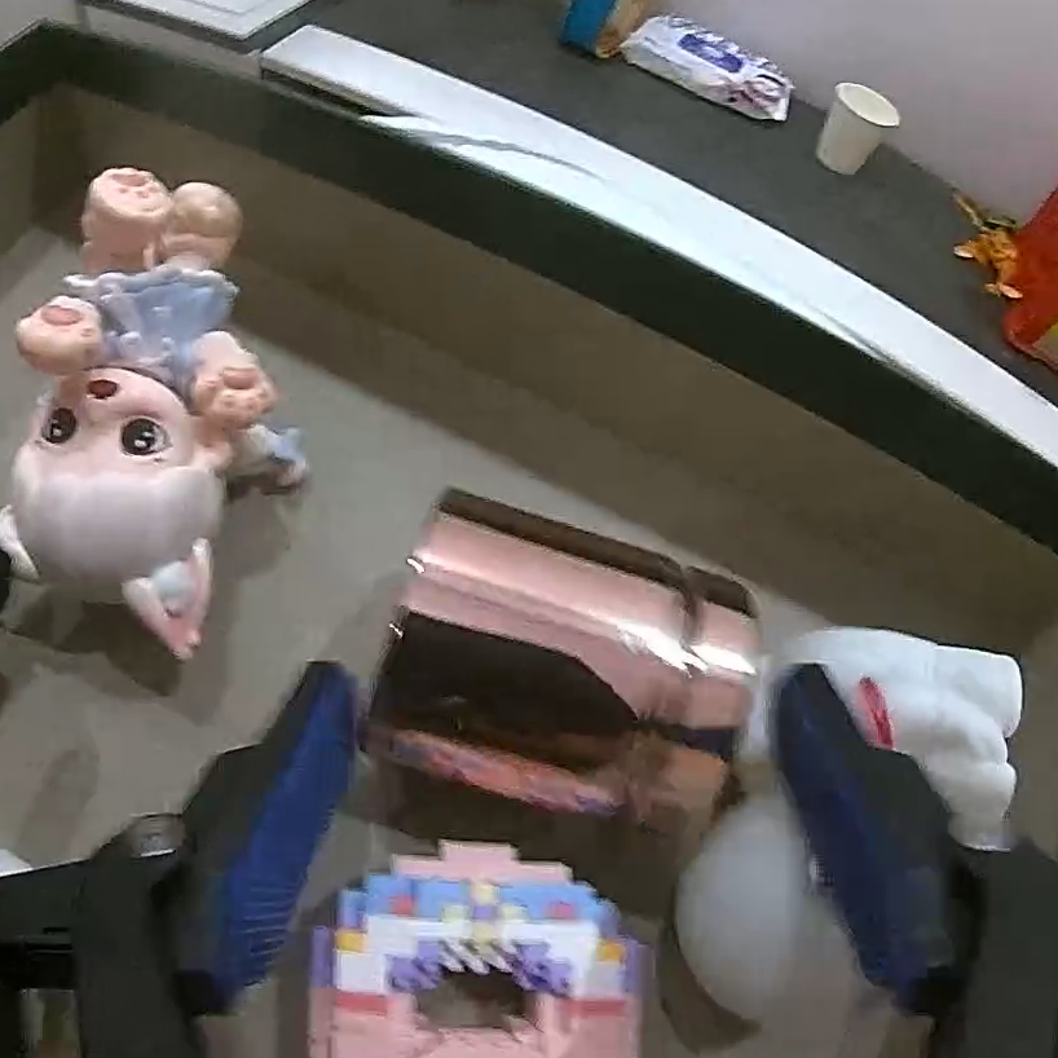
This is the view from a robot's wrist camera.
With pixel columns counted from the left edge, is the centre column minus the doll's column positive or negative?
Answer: positive
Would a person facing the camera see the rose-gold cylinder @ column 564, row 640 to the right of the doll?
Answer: no
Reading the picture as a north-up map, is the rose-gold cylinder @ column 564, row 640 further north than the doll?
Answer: no
